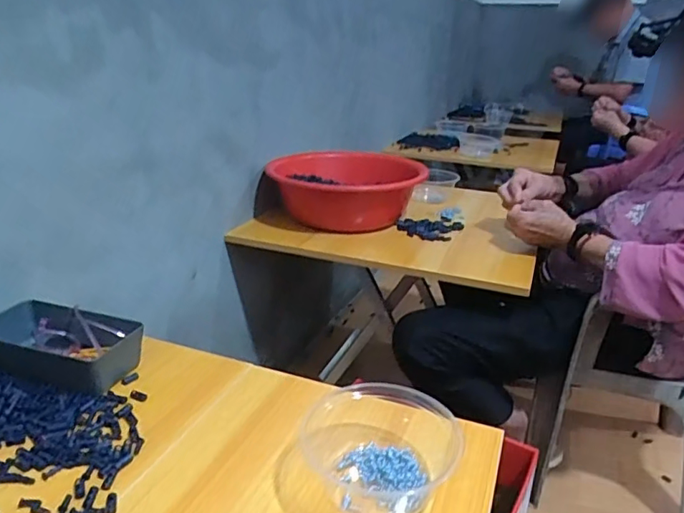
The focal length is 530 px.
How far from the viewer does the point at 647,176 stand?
0.996 meters

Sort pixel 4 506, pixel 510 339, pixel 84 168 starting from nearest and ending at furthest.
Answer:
pixel 4 506 < pixel 84 168 < pixel 510 339

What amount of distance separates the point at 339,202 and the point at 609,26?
5.823 ft

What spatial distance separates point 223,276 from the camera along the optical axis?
1.054 meters

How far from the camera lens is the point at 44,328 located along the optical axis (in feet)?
2.119

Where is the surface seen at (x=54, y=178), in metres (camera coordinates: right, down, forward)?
(-0.364, -0.098, 0.670)

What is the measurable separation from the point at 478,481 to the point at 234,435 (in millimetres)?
244

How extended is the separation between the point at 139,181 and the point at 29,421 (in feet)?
1.285

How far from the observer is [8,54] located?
23.54 inches

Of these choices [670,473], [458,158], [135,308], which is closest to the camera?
[135,308]

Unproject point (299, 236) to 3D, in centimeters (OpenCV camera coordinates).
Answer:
(-8.6, -4.0, 107.3)

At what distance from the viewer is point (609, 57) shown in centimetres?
229.8

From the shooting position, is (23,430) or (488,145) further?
(488,145)

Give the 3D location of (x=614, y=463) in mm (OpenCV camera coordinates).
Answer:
(606, 459, 1179)

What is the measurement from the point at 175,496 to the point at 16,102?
1.567 feet

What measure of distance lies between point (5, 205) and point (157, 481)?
1.228 ft

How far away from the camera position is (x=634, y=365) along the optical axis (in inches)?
36.95

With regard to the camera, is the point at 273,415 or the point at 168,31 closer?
the point at 273,415

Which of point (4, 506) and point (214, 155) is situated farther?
point (214, 155)

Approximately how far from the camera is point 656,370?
0.929m

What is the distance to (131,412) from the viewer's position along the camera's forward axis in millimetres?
552

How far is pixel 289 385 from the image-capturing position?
61.1cm

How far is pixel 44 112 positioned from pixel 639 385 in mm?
1034
